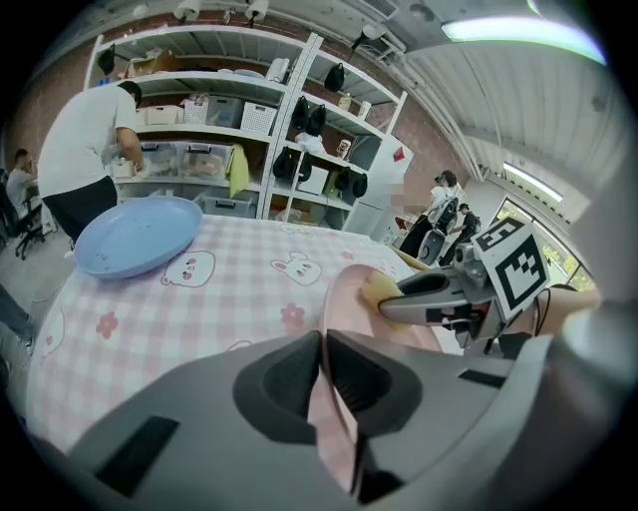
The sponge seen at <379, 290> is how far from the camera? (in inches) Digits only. 7.0
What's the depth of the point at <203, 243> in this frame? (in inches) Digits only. 9.3
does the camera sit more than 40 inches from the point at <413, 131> Yes.
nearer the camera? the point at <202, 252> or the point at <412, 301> point at <412, 301>
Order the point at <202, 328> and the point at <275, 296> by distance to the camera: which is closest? point at <202, 328>
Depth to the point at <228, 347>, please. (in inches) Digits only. 5.2
